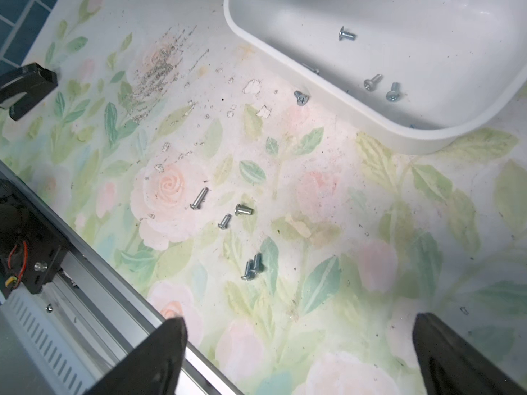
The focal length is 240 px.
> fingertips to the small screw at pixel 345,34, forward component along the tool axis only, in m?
0.232
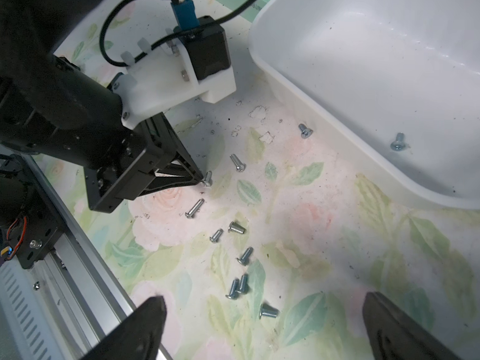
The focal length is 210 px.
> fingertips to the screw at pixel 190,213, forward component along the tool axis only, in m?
0.136
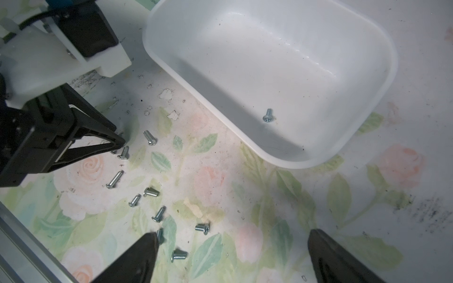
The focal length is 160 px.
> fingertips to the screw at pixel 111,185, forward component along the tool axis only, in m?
0.106
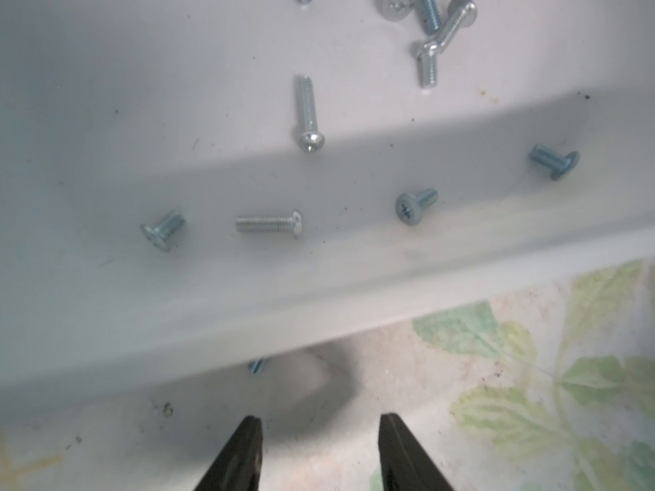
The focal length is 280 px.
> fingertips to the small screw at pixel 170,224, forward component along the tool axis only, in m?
0.029
